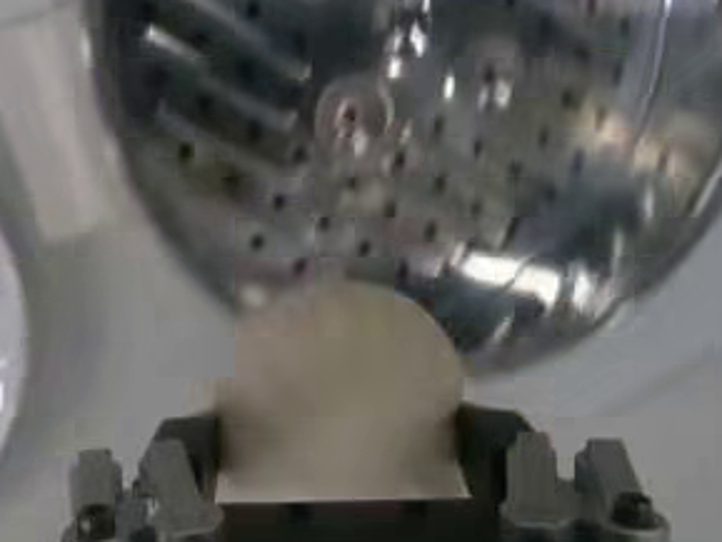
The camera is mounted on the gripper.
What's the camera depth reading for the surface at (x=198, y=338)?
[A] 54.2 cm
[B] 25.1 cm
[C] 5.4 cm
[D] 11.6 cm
A

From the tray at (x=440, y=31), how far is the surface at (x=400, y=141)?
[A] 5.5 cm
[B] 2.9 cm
A

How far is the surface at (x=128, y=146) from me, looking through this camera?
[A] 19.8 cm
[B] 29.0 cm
B

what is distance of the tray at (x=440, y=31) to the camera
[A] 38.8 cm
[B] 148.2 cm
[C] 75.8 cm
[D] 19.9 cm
A

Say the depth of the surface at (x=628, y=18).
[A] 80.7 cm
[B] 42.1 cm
B

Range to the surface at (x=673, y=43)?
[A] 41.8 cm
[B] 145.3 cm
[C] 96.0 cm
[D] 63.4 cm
A

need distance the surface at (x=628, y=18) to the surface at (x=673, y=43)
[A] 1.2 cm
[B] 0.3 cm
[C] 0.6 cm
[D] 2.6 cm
D

